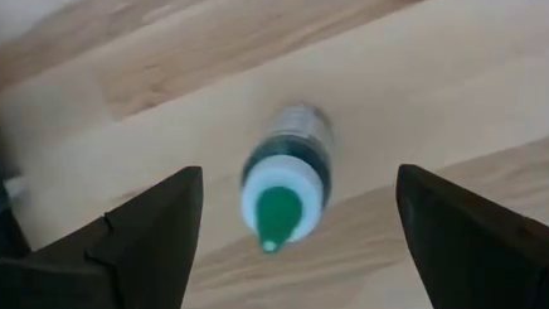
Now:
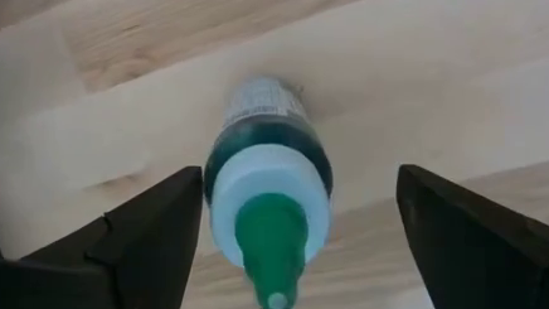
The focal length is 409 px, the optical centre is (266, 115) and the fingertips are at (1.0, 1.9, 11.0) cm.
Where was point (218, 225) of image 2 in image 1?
[245, 210]
